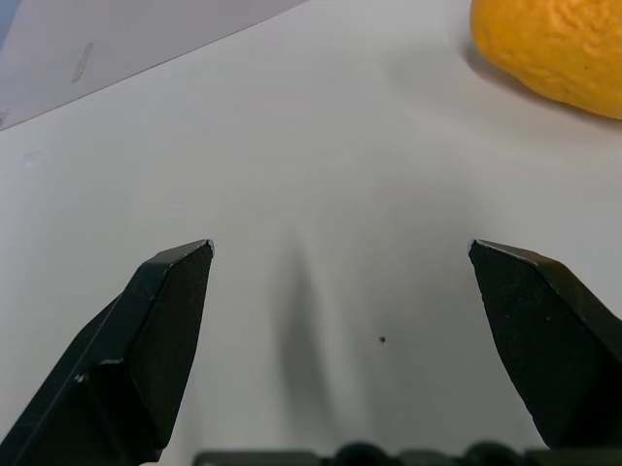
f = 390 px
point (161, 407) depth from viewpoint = 6.8 centimetres
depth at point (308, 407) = 14.5 centimetres
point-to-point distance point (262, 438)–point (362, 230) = 9.4 centimetres
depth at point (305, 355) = 15.5 centimetres
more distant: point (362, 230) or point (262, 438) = point (362, 230)
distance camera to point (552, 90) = 16.3 centimetres
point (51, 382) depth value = 5.8 centimetres
